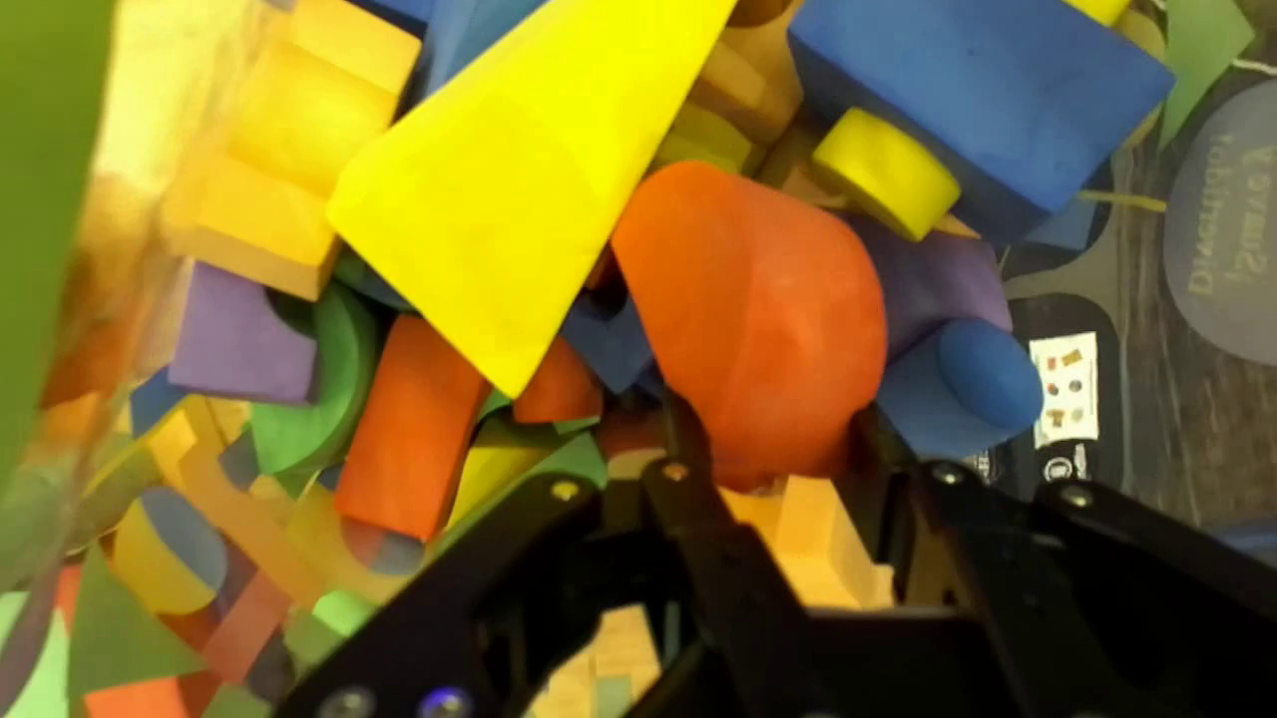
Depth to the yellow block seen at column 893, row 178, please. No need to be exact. 0.17 meters
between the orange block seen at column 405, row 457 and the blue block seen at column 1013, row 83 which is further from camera The orange block
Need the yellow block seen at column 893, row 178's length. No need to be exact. 0.03 meters
